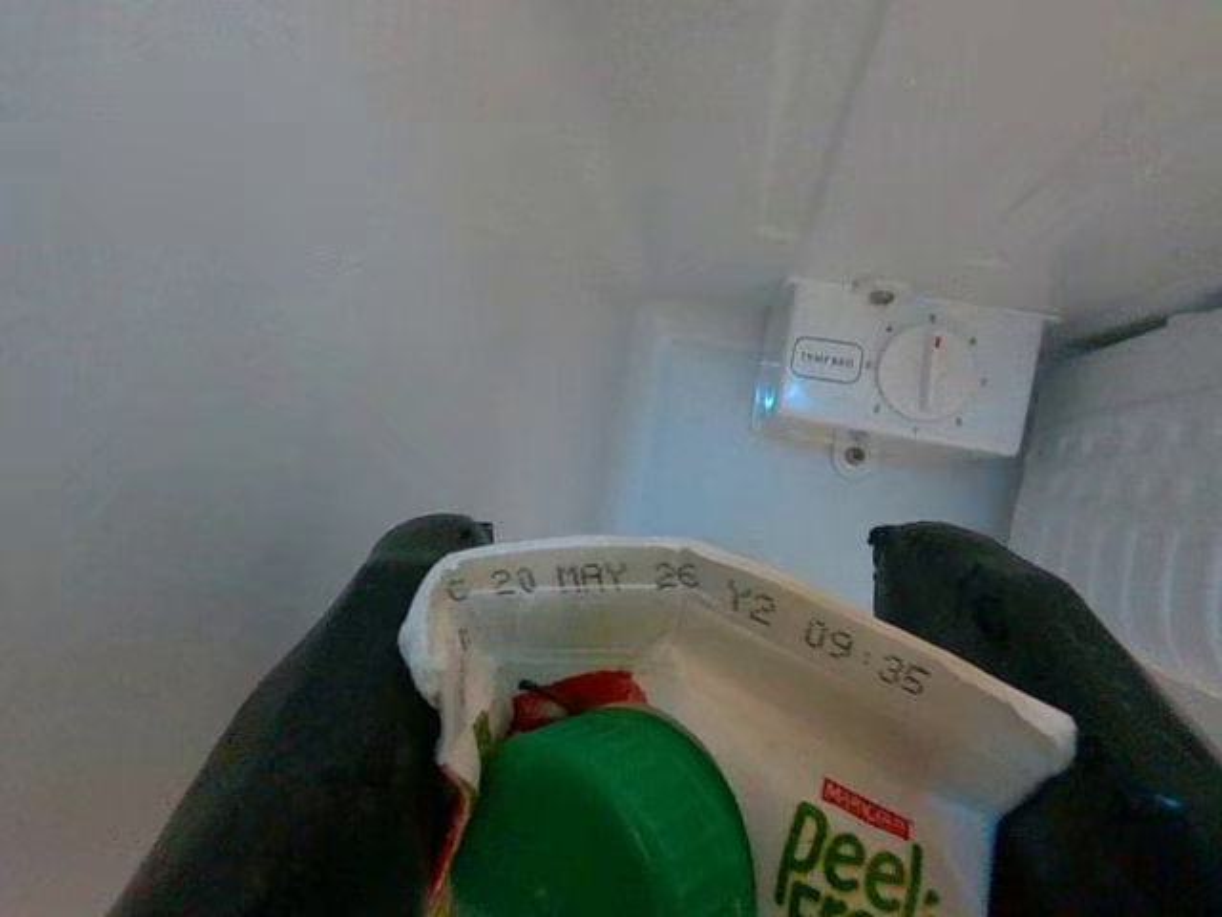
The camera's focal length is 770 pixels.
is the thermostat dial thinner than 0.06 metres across yes
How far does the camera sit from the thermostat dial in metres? Roughly 0.260 metres from the viewpoint.
